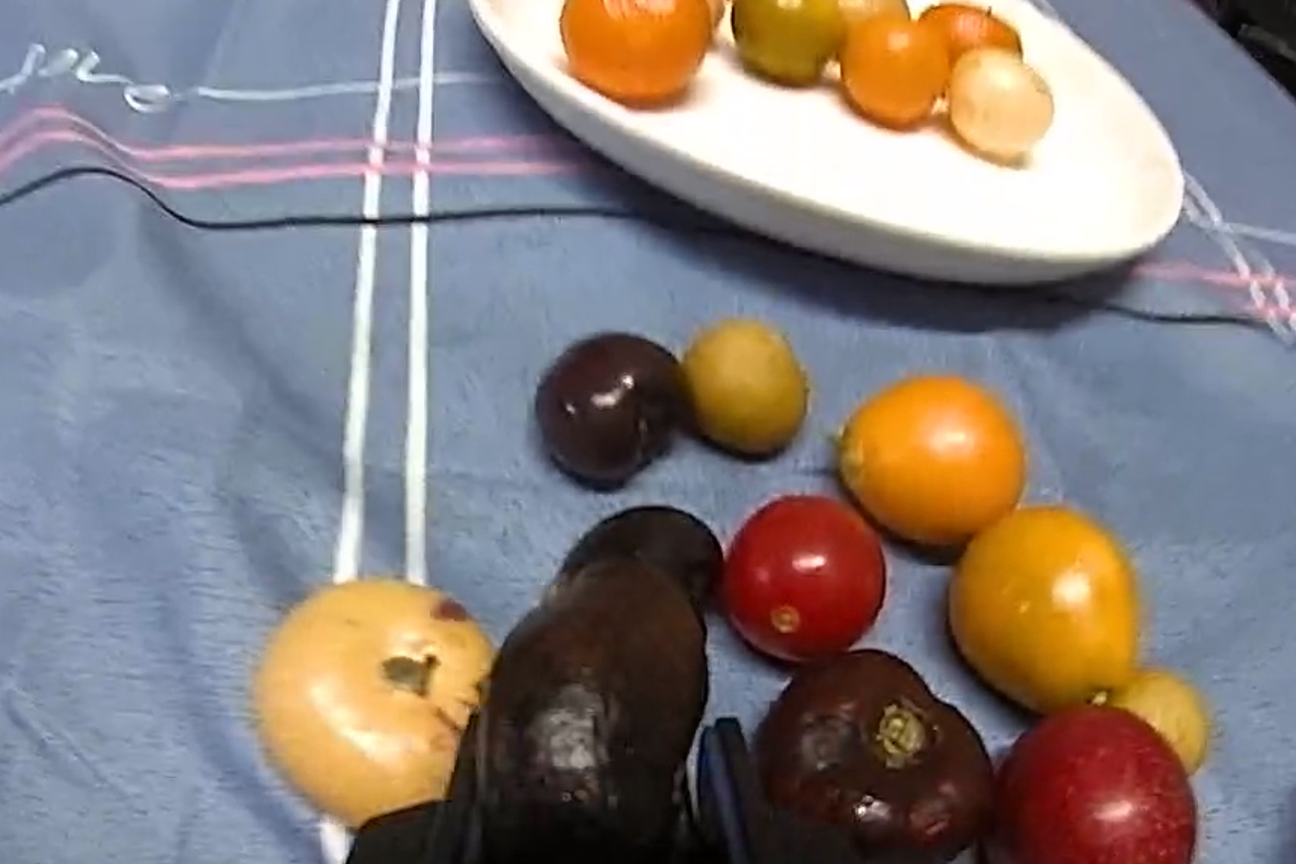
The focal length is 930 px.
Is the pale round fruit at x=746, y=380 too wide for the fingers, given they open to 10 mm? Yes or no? yes
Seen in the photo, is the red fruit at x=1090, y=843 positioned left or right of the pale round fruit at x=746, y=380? right
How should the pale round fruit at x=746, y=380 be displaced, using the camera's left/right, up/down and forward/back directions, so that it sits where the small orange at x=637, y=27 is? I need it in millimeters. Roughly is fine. left by 19 mm / up by 111 mm / forward by 52 mm
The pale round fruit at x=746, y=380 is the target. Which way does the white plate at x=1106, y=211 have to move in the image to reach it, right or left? left
